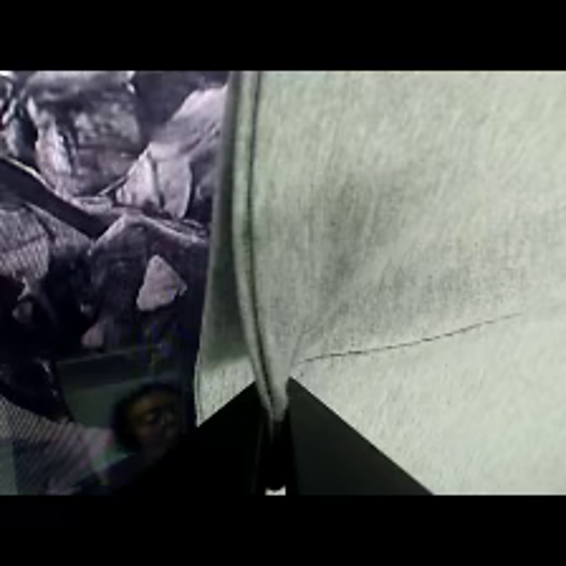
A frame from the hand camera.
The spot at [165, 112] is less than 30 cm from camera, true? yep
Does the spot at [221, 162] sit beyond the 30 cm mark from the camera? nope
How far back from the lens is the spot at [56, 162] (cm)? 15.8 cm
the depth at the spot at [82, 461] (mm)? 220 mm
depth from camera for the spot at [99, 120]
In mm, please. 157 mm
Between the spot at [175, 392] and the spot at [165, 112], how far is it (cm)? 10.3 cm
